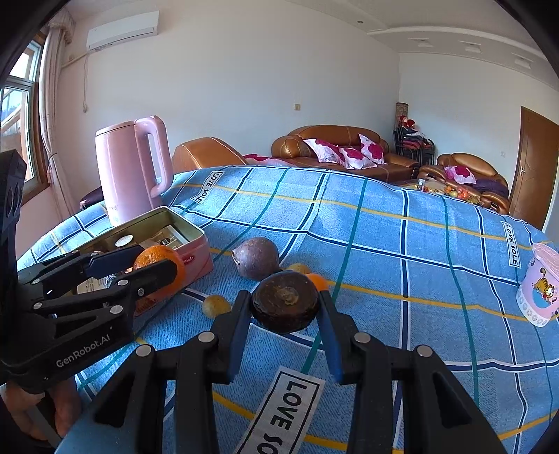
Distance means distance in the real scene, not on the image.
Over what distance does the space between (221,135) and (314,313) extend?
95.65 inches

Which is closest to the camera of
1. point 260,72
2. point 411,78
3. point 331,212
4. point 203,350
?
point 203,350

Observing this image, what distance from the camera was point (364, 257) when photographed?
0.855 ft

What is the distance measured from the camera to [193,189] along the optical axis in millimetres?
445

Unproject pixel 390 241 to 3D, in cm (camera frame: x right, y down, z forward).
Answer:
(15.5, 0.2, 28.1)

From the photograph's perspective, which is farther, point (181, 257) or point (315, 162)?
point (315, 162)

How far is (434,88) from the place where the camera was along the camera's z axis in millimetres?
2435

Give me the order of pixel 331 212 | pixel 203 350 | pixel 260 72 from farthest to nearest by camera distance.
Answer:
pixel 260 72 → pixel 331 212 → pixel 203 350

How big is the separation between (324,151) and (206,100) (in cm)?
139.8

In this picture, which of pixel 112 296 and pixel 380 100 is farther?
pixel 380 100

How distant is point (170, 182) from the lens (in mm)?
375

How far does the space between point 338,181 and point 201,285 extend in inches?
11.15

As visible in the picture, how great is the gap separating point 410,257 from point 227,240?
0.852 feet

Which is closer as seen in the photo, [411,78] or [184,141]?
[184,141]

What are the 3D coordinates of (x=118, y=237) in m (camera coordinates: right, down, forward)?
(-0.253, -0.004, 0.263)

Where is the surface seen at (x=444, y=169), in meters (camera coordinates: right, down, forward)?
(2.403, -1.044, 2.370)

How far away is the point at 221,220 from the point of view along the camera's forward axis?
361 mm

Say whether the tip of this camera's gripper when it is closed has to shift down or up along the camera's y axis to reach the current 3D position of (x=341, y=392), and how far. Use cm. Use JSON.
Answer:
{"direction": "down", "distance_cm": 7.5}

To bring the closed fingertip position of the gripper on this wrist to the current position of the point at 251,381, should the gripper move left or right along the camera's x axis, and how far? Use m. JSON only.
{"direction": "left", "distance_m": 0.024}

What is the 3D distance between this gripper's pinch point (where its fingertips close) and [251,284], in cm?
10.7

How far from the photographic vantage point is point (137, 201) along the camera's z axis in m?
0.362

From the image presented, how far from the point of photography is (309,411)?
4.48 inches

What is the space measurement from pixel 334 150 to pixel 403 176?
119.5cm

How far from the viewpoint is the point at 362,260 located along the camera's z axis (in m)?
0.257

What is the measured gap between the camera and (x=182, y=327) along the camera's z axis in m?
0.175

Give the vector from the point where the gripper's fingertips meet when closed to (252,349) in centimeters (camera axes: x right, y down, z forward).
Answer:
(-2.6, 5.3, 3.0)

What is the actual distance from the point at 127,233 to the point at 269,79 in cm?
259.6
